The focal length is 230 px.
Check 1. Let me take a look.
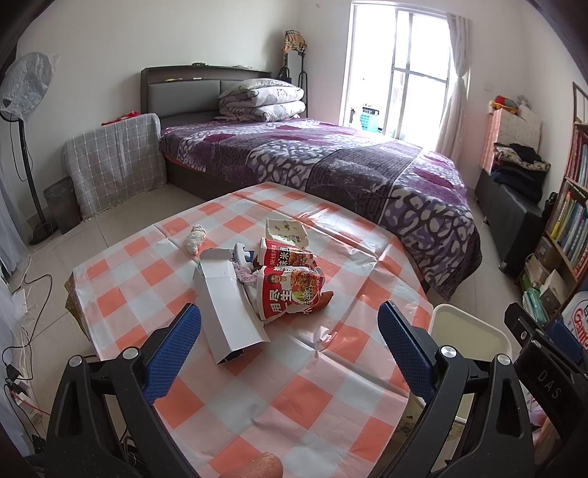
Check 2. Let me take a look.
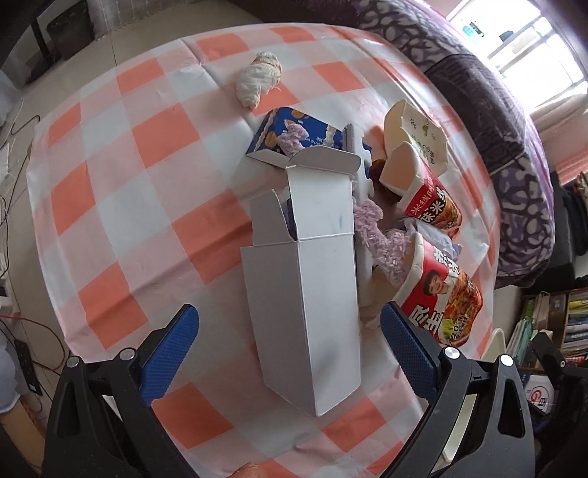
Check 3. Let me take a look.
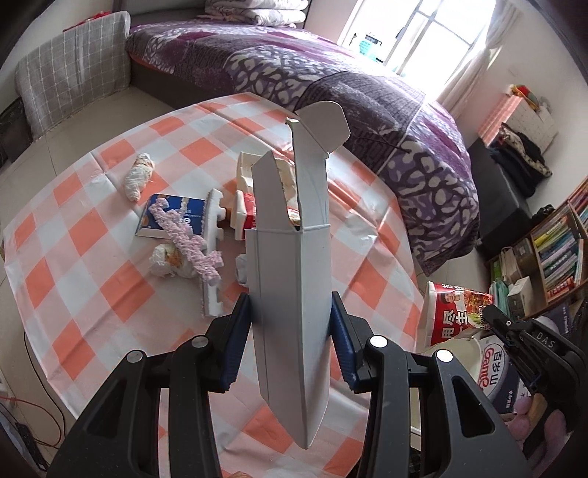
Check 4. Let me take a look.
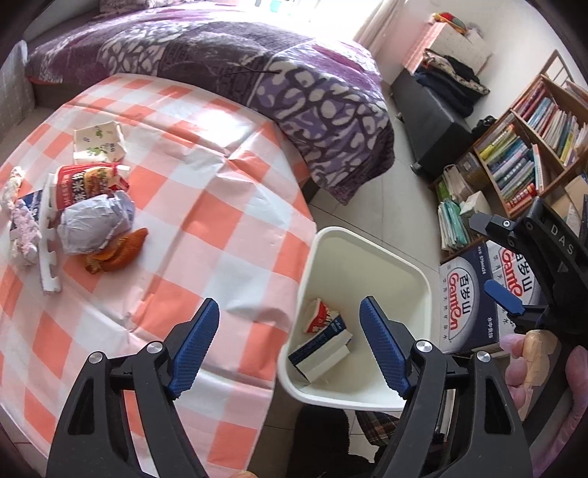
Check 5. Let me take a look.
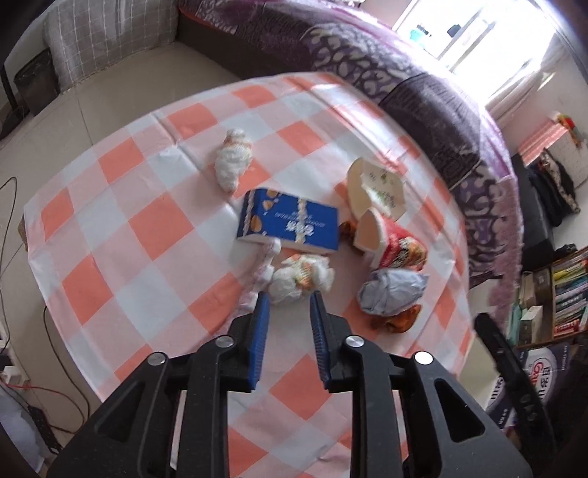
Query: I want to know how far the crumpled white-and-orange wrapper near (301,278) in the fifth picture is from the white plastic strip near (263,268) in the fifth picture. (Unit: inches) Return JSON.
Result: {"estimate_in": 1.5}
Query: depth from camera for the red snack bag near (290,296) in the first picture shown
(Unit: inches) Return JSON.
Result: {"estimate_in": 11.0}
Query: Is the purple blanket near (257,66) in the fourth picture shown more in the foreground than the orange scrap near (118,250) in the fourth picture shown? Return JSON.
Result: {"estimate": false}
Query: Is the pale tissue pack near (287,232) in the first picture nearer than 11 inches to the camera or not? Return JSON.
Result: {"estimate": false}
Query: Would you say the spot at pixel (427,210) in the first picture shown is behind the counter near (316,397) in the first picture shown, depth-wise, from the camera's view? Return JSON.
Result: {"estimate": true}
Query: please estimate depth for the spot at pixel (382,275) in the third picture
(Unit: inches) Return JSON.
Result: {"estimate_in": 12.5}
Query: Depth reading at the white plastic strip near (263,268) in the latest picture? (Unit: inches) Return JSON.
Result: {"estimate_in": 8.4}
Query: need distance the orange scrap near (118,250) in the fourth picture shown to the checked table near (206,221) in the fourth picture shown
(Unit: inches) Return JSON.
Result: {"estimate_in": 4.1}
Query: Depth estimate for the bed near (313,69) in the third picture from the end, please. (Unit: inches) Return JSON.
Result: {"estimate_in": 19.1}
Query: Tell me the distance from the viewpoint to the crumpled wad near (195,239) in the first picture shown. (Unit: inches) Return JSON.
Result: {"estimate_in": 16.8}
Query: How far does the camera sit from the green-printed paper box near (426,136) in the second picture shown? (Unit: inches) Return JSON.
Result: {"estimate_in": 8.2}
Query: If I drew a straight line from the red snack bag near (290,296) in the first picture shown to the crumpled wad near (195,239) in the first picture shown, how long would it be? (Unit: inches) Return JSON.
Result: {"estimate_in": 9.9}
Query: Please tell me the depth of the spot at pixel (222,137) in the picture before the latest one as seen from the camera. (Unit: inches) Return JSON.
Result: {"estimate_in": 11.8}
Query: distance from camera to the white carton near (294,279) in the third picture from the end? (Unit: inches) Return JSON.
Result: {"estimate_in": 3.6}
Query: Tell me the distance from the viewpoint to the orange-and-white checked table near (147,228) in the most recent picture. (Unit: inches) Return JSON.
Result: {"estimate_in": 7.8}
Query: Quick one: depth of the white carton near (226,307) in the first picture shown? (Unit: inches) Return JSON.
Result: {"estimate_in": 10.5}
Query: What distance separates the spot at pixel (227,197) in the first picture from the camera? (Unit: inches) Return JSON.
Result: {"estimate_in": 24.6}
